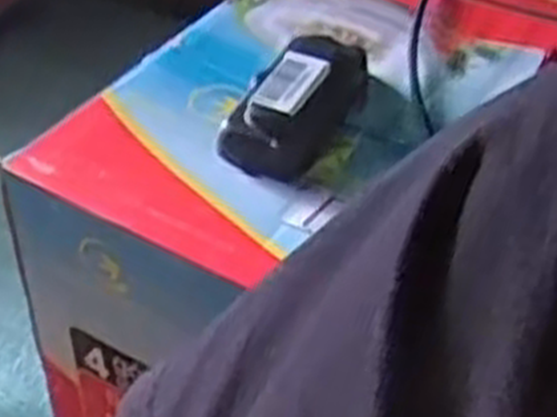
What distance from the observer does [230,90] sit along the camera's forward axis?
611 mm

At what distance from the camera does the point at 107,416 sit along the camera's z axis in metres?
0.638

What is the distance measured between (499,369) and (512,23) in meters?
0.498

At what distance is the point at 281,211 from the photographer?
53.3 cm

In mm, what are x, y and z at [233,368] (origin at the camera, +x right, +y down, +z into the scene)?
(-12, 41, 279)

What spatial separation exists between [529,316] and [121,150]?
41.2 cm

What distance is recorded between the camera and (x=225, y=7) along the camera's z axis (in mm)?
677

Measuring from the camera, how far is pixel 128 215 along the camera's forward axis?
0.526m

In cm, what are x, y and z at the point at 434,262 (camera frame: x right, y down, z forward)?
(2.7, 0.9, 19.4)

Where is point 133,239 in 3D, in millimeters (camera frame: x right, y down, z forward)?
(-72, 15, 525)

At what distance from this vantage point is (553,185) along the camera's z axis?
180mm

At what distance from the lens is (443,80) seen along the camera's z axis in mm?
622

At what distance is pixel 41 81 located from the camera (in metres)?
1.080

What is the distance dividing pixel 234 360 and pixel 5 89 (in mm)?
846

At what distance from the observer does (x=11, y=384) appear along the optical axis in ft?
2.654
